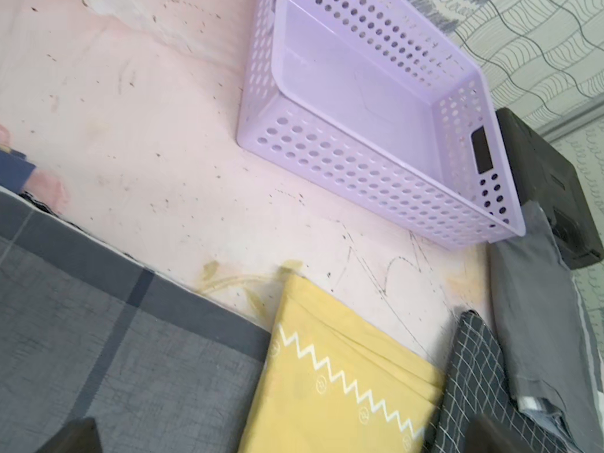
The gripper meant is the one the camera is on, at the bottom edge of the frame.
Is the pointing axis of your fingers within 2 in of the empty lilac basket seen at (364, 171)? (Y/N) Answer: N
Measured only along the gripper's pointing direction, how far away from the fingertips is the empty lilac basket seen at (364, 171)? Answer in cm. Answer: about 27.1 cm
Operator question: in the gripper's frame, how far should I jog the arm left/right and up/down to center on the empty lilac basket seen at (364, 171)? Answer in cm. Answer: right 7.4 cm; down 3.4 cm
